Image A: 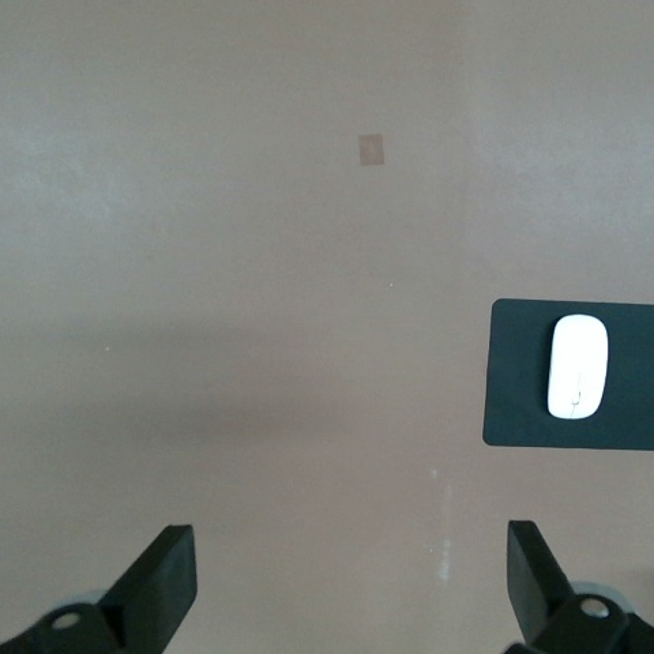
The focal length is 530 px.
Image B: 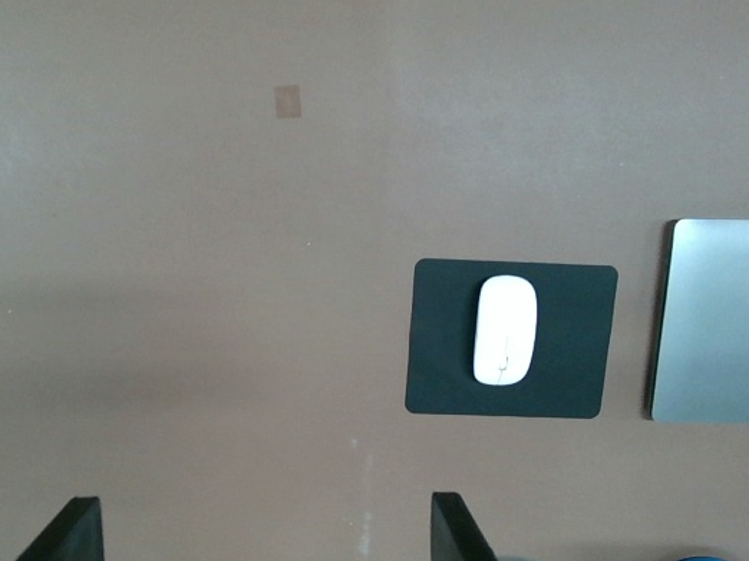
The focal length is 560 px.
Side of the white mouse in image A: right.
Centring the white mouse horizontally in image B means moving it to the left.
